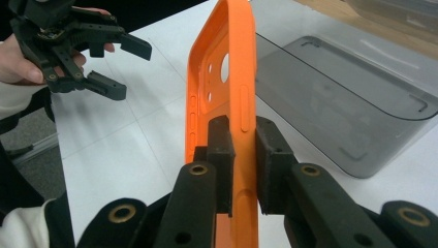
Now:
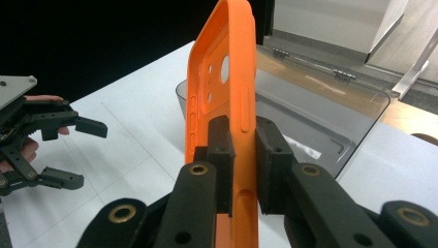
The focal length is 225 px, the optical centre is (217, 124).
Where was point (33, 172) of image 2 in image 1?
[80, 73]
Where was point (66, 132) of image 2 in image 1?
[112, 50]
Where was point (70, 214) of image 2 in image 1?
[111, 133]
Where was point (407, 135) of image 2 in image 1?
out of view
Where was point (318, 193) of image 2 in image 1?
on the gripper
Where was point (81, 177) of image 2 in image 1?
[124, 86]
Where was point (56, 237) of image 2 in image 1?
[97, 150]
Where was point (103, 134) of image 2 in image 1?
[147, 56]
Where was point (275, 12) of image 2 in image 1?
out of view
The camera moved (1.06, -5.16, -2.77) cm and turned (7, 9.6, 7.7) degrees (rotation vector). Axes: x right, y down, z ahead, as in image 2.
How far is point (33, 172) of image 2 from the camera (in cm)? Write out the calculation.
Same point in image 1: (80, 73)
Lens distortion: small
With the camera's turn undone = (80, 73) rotated by (-7, -9.6, -7.7) degrees = (20, 120)
Shift in y = 120 - 172 = -52 px
Pixels from centre = 120 - 124 = -4 px
Depth = (focal length * move down - pixels from centre * move ahead) / shift = (225 * (-5.16) - (-4) * (-2.77)) / (-52) = (-1161 - 11.08) / (-52) = -1172.08 / (-52) = 22.5 cm
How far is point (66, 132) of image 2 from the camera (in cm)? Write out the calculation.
Same point in image 1: (112, 50)
Lens distortion: small
With the camera's turn undone = (112, 50) rotated by (-7, -9.6, -7.7) degrees = (58, 92)
Shift in y = 92 - 132 = -40 px
Pixels from centre = 92 - 124 = -32 px
Depth = (focal length * move down - pixels from centre * move ahead) / shift = (225 * (-5.16) - (-32) * (-2.77)) / (-40) = (-1161 - 88.64) / (-40) = -1249.64 / (-40) = 31.2 cm
